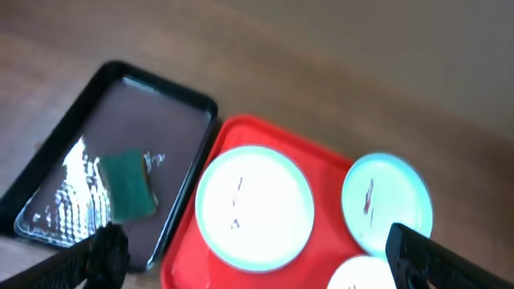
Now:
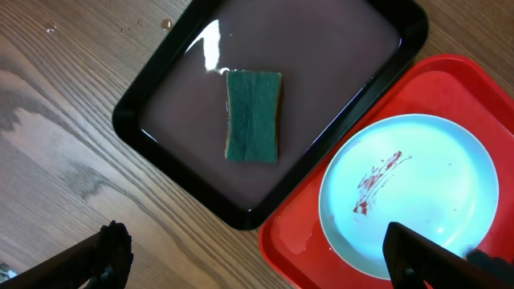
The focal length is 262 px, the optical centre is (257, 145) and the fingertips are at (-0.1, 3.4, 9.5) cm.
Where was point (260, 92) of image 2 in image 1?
[128, 165]
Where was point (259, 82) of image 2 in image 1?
[125, 158]
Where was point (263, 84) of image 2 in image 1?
[128, 159]
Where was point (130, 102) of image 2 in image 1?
[10, 201]
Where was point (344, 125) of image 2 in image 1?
[196, 170]
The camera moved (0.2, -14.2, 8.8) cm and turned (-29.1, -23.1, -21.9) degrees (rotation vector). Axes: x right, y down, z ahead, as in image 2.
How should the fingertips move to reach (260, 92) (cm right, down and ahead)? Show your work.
Match in image 1: (128, 165)
Lens distortion: small
Corrected for the turn = (128, 165) rotated by (29.1, 23.1, 21.9) degrees = (262, -1)
Shift in y = -1 - 92 = -93 px
Pixels from centre = -1 - 145 = -146 px
Depth = (focal length * move down - pixels from centre * move ahead) / shift = (262 * (-14.2) - (-146) * 8.8) / (-93) = (-3720.4 - (-1284.8)) / (-93) = -2435.6 / (-93) = 26.2 cm
Right of the camera = (x - centre x) * depth / focal length = (260 - 257) * 26.2 / 262 = 0.3 cm
Down from the camera = (y - centre y) * depth / focal length = (92 - 145) * 26.2 / 262 = -5.3 cm
Offset = (right, down, depth) - fingertips = (0.3, -5.3, 26.2) - (-0.1, 3.4, 9.5) = (0.4, -8.7, 16.7) cm
If I closed now, would that point be between the fingertips? no
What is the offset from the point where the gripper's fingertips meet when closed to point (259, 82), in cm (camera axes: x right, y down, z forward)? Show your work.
Match in image 1: (125, 158)
Lens distortion: small
Corrected for the turn = (125, 158) rotated by (29.1, 23.1, 21.9) degrees = (262, -10)
Shift in y = -10 - 82 = -92 px
Pixels from centre = -10 - 145 = -155 px
Depth = (focal length * move down - pixels from centre * move ahead) / shift = (262 * (-14.2) - (-155) * 8.8) / (-92) = (-3720.4 - (-1364)) / (-92) = -2356.4 / (-92) = 25.6 cm
Right of the camera = (x - centre x) * depth / focal length = (259 - 257) * 25.6 / 262 = 0.2 cm
Down from the camera = (y - centre y) * depth / focal length = (82 - 145) * 25.6 / 262 = -6.2 cm
Offset = (right, down, depth) - fingertips = (0.2, -6.2, 25.6) - (-0.1, 3.4, 9.5) = (0.3, -9.6, 16.1) cm
If I closed now, would that point be between the fingertips? no
